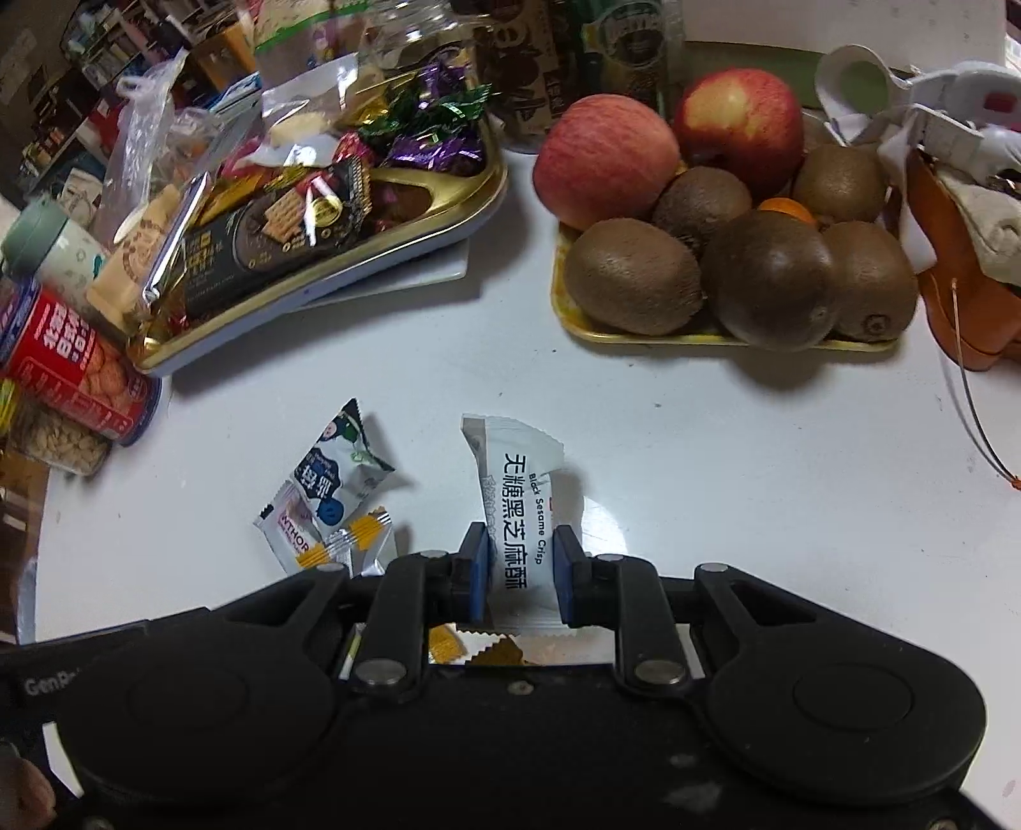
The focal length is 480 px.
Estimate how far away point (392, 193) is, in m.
0.231
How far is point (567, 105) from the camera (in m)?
0.268
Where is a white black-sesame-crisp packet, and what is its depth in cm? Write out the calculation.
Position in the image: (519, 511)
Endpoints: (509, 418), (539, 630)
Apparent size = sqrt((539 - 509)**2 + (630 - 418)**2) = 214 px
True size ~ 6.6 cm
Distance from the camera = focal length * true size / apparent size = 480 * 6.6 / 214 = 14.8 cm
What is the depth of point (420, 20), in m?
0.293
